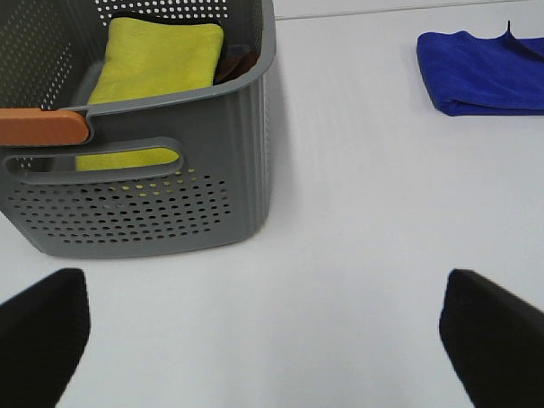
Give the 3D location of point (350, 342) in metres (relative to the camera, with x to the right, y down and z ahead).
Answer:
(0.062, 0.109, 0.358)

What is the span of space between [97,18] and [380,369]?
51.5 centimetres

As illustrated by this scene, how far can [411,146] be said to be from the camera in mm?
485

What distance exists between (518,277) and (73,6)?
0.562m

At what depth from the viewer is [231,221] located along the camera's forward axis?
381 mm

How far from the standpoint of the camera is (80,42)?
1.819 feet

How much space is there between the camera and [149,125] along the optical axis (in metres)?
0.272

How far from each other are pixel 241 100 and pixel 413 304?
22.6 cm

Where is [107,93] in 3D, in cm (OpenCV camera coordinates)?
(-19.3, -12.9, 51.4)

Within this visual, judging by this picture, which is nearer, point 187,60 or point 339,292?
point 339,292

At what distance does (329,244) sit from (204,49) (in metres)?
0.293

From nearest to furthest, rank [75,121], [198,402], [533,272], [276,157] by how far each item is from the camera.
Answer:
[75,121] → [198,402] → [533,272] → [276,157]

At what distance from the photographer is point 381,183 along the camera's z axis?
455 mm

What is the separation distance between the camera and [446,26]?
0.623m

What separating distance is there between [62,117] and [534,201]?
41.6 cm

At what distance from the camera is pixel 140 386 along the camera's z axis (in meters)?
0.345

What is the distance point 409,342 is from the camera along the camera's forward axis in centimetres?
35.6

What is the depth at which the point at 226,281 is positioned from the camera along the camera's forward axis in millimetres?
396

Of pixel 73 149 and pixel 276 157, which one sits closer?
pixel 73 149

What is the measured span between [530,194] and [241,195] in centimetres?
29.0

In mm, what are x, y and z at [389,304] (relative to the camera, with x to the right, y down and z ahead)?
(97, 83, 376)

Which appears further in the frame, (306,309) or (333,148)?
(333,148)

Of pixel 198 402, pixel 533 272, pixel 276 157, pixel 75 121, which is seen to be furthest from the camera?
pixel 276 157
